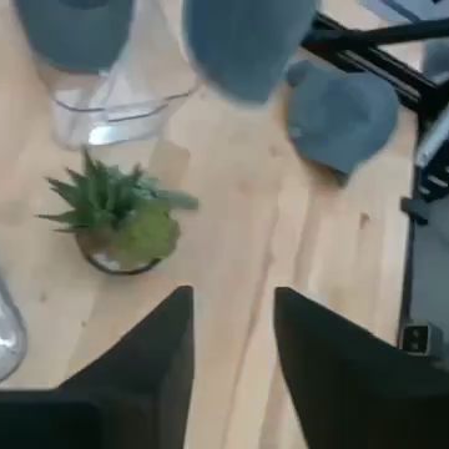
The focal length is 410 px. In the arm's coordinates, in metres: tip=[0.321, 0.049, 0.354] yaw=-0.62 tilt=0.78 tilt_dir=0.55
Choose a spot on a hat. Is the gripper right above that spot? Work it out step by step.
Hat: pixel (76, 29)
Where the gripper would land: (80, 357)
Gap right in the picture: about -0.046 m
Gap up in the picture: about 0.328 m
Picture right, in the arm's axes = (cos(yaw), sin(yaw)) = (cos(-0.62), sin(-0.62)) = (0.814, -0.581)
Picture up, in the arm's axes = (-sin(yaw), cos(yaw)) = (0.581, 0.814)
Move = gap right * picture right + gap up * picture up = -0.046 * (0.814, -0.581) + 0.328 * (0.581, 0.814) = (0.153, 0.294) m
Goal = tip + move = (0.321, 0.049) + (0.153, 0.294) = (0.474, 0.343) m
Distance to move = sqrt(0.153^2 + 0.294^2) = 0.331 m
Lined up (within 0.02 m)? 0.331 >= 0.02, so no
